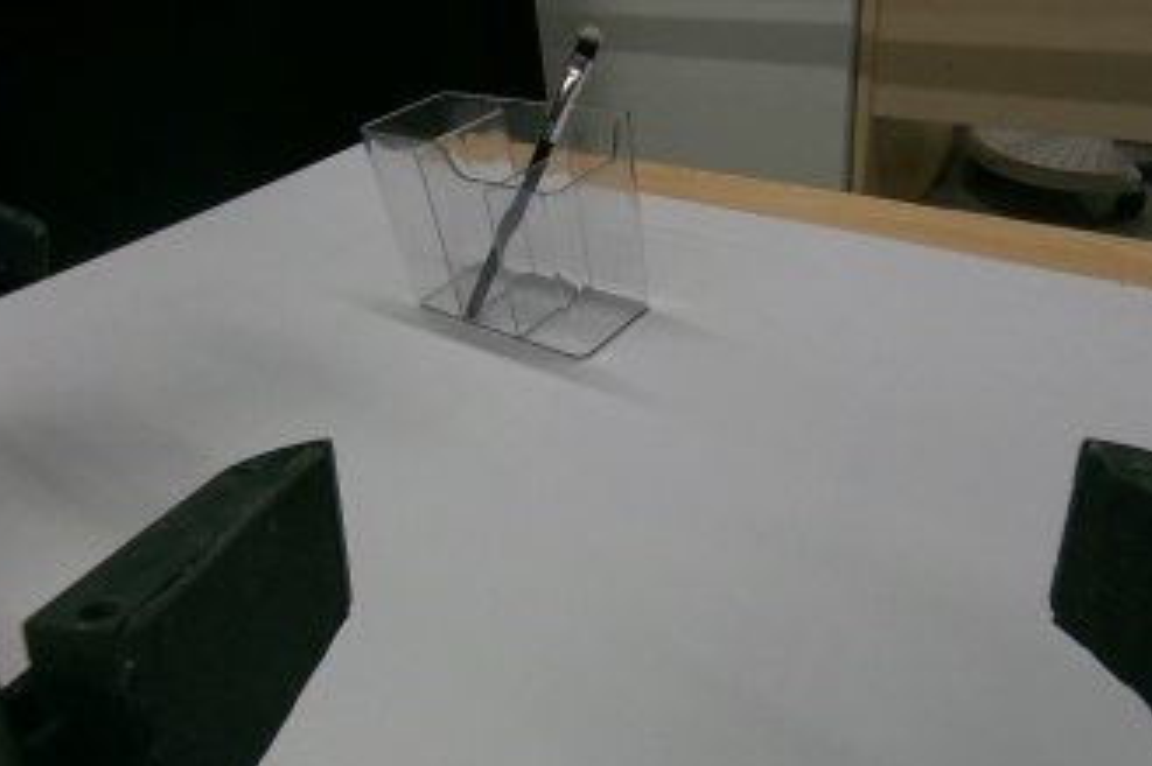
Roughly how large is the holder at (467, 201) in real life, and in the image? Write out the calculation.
Actual size ≈ 12.4 cm
Opposite edges: (492, 98), (519, 337)
Size in the image = √((519 - 492)² + (337 - 98)²) = 241 px
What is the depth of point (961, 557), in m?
0.253
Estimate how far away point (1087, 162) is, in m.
1.657
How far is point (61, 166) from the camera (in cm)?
96.7
